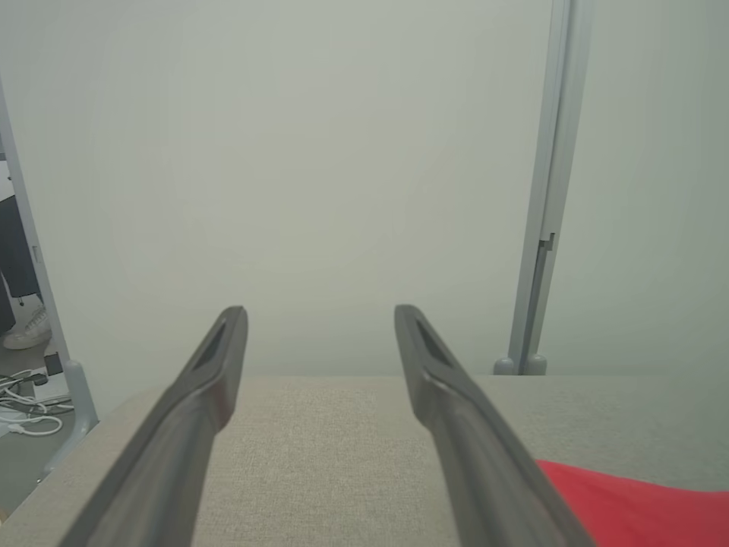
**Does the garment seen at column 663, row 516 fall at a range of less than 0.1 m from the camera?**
no

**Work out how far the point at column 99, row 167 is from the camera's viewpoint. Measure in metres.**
roughly 0.641 m

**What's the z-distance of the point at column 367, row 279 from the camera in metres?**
roughly 0.731 m

